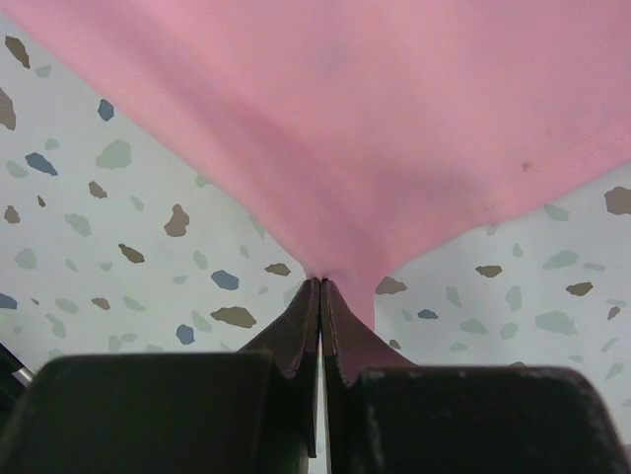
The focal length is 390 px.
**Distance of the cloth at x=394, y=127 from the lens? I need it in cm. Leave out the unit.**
16.8

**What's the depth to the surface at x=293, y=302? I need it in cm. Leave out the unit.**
11.8

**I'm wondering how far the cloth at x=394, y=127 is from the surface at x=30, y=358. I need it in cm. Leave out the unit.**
27.7

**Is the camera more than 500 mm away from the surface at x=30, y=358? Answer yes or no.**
no

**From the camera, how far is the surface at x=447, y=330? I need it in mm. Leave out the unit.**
219

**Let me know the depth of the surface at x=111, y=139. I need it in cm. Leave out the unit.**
18.3

